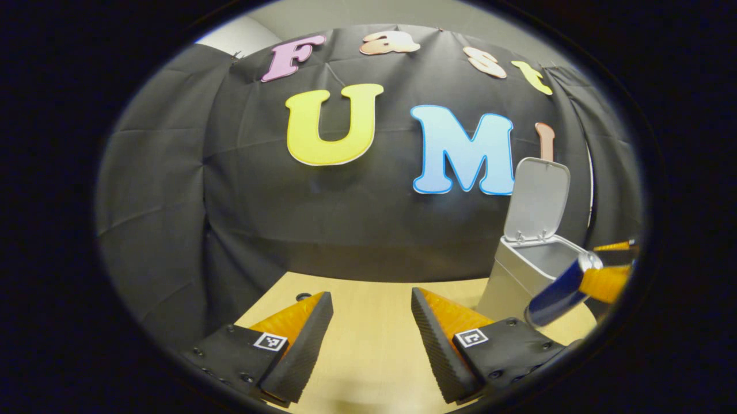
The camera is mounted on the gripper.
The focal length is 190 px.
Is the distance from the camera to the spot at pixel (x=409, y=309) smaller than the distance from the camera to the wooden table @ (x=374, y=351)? No
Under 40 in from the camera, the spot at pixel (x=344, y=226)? Yes
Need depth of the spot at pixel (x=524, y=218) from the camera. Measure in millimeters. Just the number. 314
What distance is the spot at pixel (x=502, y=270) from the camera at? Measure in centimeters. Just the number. 30.3
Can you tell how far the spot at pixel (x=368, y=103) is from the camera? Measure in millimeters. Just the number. 499
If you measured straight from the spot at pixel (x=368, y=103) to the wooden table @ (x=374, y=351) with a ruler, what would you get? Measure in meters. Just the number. 0.813
